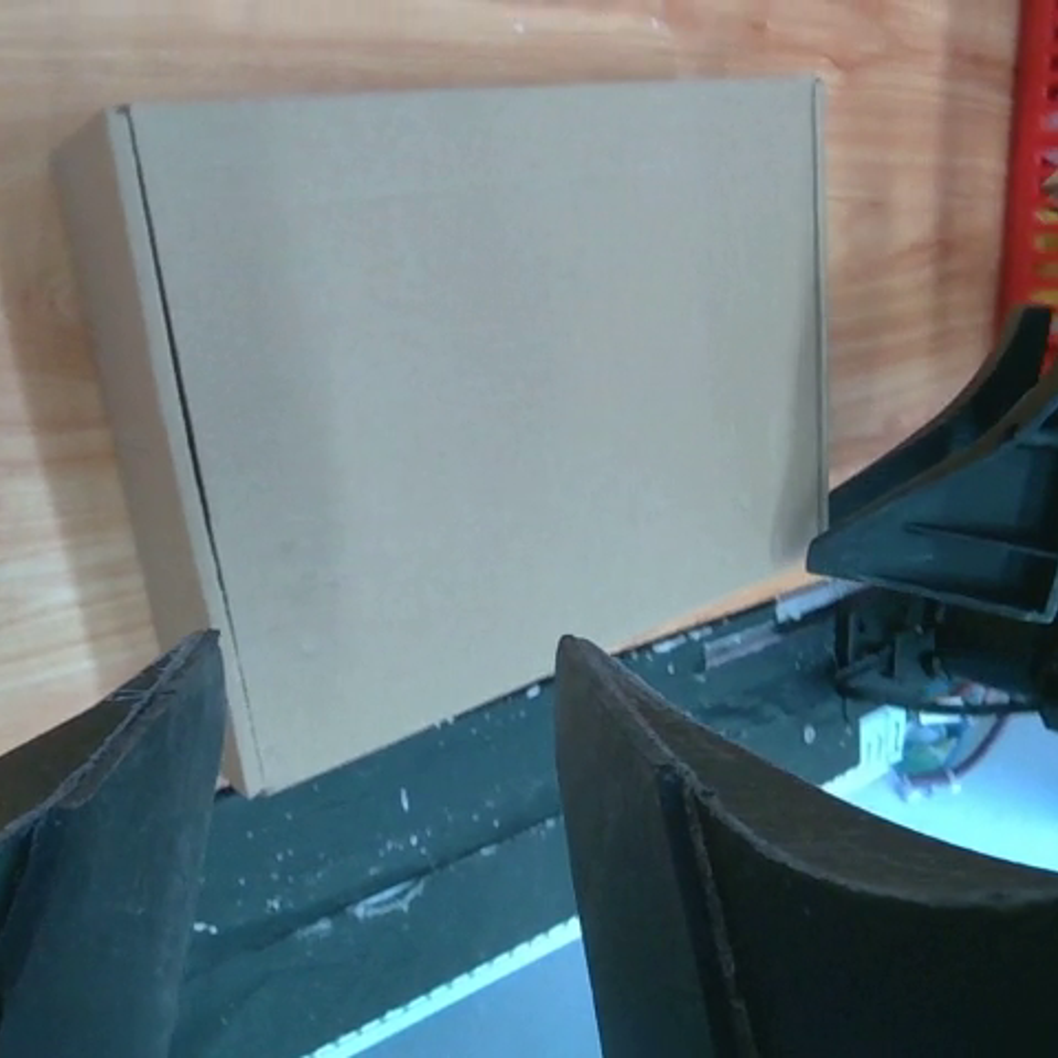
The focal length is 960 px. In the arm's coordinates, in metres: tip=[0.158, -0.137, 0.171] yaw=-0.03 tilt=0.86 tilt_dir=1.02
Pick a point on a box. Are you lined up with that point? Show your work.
Box: at (452, 298)
Where the gripper would land if lowered straight down: (109, 507)
Gap right in the picture ≈ 0.085 m
Gap up in the picture ≈ 0.064 m
Picture right, in the arm's axes = (cos(yaw), sin(yaw)) = (cos(-0.03), sin(-0.03)) = (1.000, -0.030)
Picture up, in the arm's axes = (-sin(yaw), cos(yaw)) = (0.030, 1.000)
Move = gap right * picture right + gap up * picture up = 0.085 * (1.000, -0.030) + 0.064 * (0.030, 1.000) = (0.087, 0.061) m
Target = tip + move = (0.158, -0.137) + (0.087, 0.061) = (0.245, -0.076) m
Distance to move = sqrt(0.087^2 + 0.061^2) = 0.106 m
Lined up (within 0.02 m)? 0.106 >= 0.02, so no
